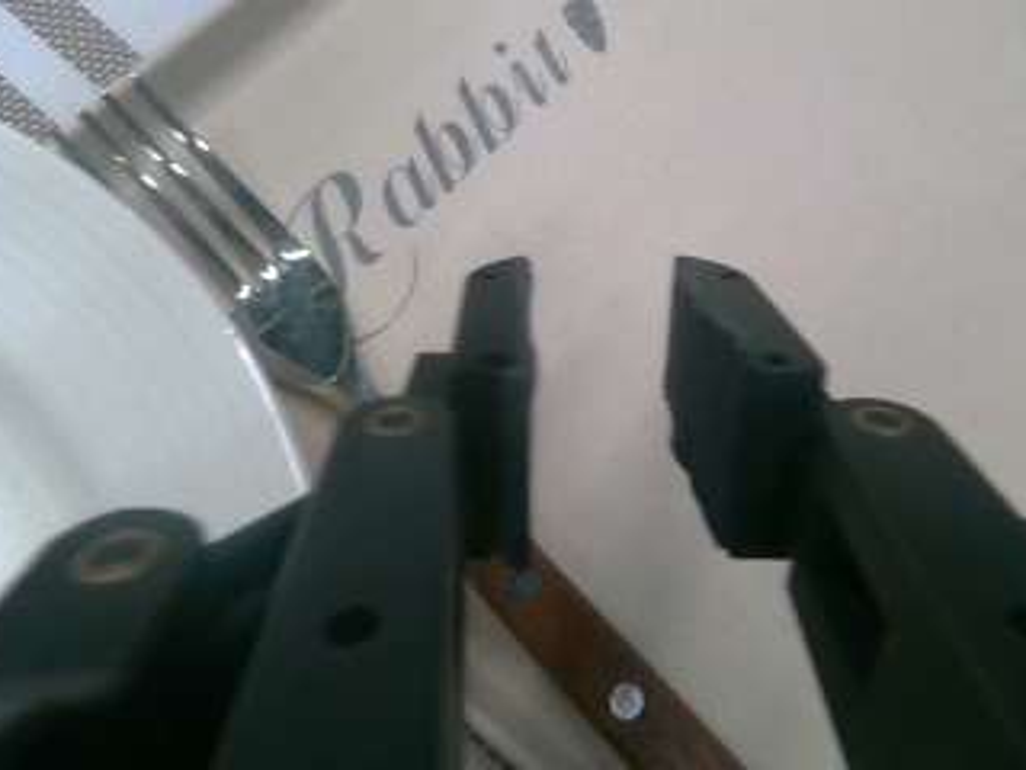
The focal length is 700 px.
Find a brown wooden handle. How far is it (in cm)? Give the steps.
Location: (556, 624)
Opposite edges: (570, 698), (627, 645)
Size in pixels = sqrt((627 - 570)**2 + (698 - 645)**2) = 78 px
Actual size ~ 1.3 cm
Distance = focal length * actual size / size in pixels = 700 * 1.3 / 78 = 11.7 cm
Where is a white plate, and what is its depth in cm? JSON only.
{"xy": [75, 405], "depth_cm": 10.7}
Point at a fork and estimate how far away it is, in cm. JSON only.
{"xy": [242, 242], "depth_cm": 14.2}
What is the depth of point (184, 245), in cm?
14.0
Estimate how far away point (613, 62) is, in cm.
16.1
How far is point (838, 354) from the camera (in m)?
0.151
